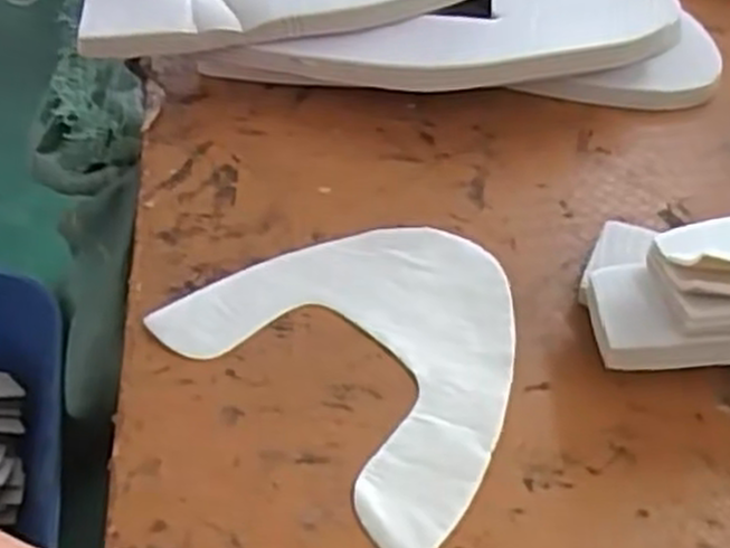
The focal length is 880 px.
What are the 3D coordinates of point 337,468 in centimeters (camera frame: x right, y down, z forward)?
(-1.4, 9.1, 42.4)

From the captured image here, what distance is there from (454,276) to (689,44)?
269 mm

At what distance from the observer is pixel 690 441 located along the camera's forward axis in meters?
0.441

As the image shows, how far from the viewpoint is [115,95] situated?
674 millimetres

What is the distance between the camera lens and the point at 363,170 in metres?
0.558

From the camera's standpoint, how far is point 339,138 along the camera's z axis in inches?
22.85

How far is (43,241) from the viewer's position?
1.429m

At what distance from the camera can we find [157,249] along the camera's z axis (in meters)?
0.509

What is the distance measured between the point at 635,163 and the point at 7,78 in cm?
140.8

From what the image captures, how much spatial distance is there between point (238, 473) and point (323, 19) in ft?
1.006

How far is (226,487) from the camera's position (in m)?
0.416

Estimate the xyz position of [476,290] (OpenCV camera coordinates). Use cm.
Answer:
(6.3, 0.8, 49.6)

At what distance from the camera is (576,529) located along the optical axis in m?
0.411

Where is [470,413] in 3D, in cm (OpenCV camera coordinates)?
(5.2, 6.9, 44.4)

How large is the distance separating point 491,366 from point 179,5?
31.8 centimetres

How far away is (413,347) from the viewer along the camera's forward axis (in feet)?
1.536

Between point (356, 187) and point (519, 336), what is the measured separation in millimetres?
143

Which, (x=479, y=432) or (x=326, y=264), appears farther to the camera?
(x=326, y=264)

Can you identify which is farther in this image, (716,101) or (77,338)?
(77,338)

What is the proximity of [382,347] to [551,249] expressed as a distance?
125 mm

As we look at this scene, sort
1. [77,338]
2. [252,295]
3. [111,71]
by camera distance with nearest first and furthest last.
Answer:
[252,295]
[111,71]
[77,338]

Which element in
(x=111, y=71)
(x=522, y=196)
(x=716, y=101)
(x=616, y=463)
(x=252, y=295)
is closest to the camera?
(x=616, y=463)

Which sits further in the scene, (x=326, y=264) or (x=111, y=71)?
(x=111, y=71)
